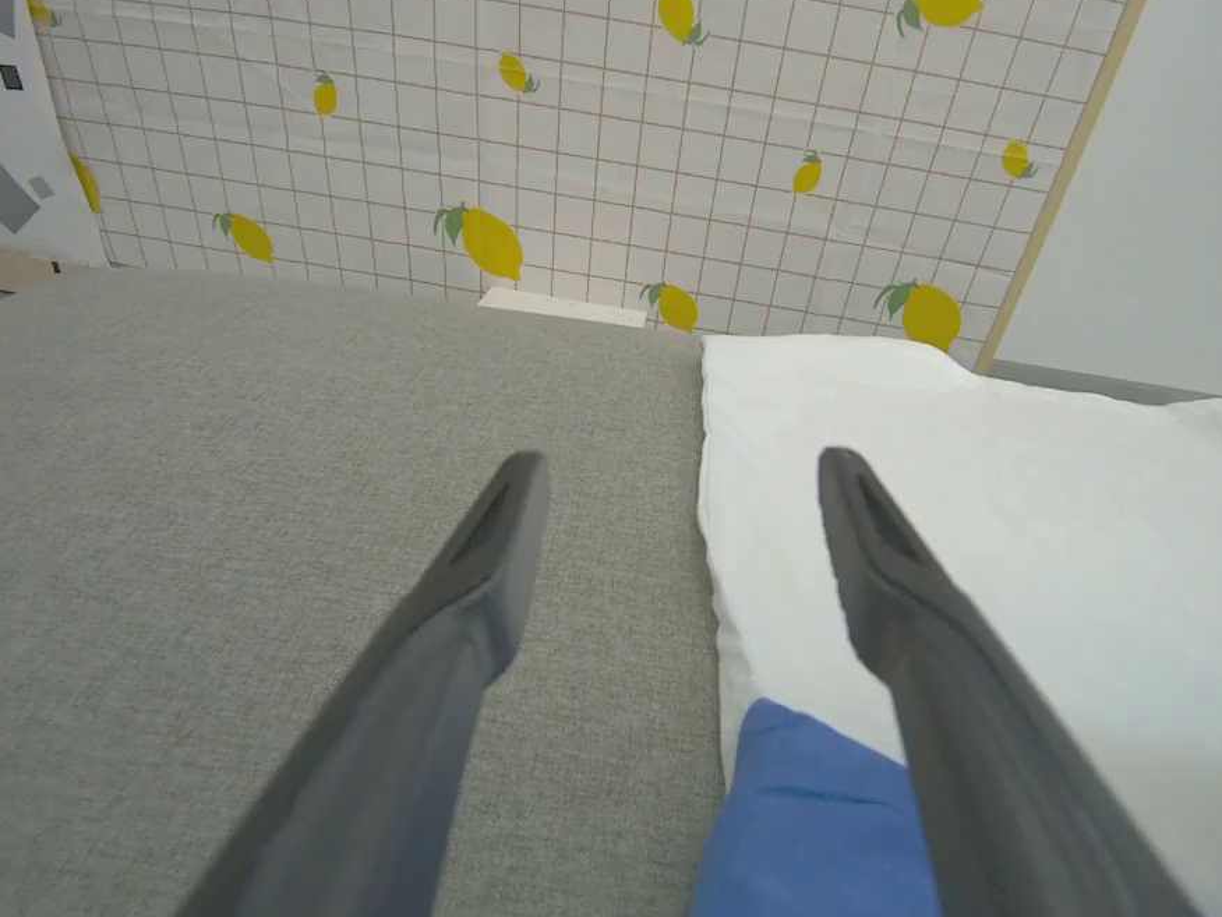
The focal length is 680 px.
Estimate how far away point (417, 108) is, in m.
0.82
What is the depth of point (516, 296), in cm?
92.4
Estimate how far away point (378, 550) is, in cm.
23.6
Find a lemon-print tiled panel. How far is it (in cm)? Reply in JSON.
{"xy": [603, 126], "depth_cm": 80.7}
